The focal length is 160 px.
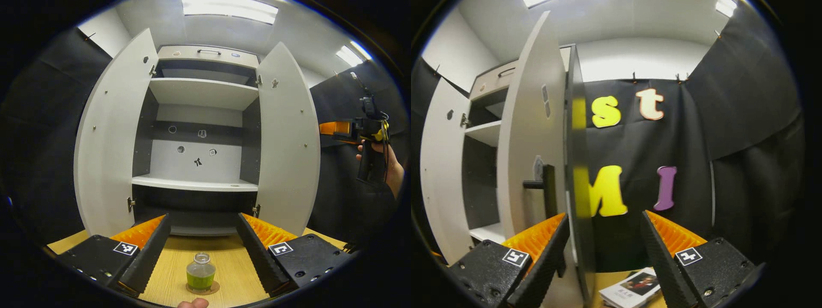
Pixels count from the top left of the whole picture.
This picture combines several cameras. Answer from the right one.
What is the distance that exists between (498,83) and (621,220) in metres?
0.930

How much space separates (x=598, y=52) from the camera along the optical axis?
119.3 cm

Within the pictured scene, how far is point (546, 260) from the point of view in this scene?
0.070m

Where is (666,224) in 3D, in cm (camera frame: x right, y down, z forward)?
(4.3, 6.6, 11.8)

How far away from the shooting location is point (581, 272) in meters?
0.292

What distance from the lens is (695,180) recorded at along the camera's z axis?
0.887 metres

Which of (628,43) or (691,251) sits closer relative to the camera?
(691,251)

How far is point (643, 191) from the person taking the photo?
32.99 inches

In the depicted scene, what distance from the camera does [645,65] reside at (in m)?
1.148

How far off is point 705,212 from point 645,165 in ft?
1.862

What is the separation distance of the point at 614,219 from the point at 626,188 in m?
0.198

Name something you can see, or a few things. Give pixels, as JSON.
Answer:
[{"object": "door handle", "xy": [547, 188]}]

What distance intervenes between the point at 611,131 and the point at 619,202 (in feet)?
1.424

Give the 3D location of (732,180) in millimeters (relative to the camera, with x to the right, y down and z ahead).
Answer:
(692, 161, 734)

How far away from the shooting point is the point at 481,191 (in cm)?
52.7

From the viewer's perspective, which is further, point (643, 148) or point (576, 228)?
point (643, 148)

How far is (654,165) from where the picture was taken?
0.869m

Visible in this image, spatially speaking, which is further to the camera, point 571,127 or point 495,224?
point 495,224
